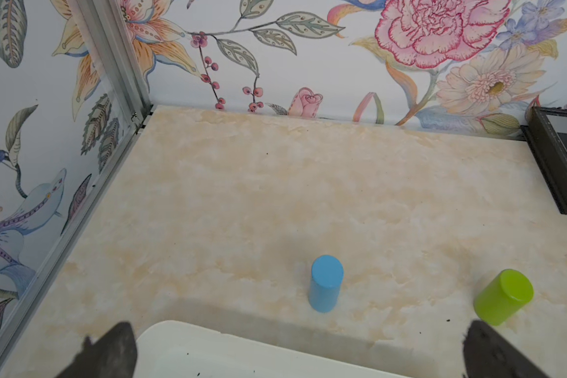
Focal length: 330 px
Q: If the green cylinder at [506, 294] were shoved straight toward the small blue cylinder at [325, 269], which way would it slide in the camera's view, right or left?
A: left
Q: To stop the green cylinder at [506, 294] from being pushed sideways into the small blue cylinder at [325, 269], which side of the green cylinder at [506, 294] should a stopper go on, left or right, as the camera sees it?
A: left
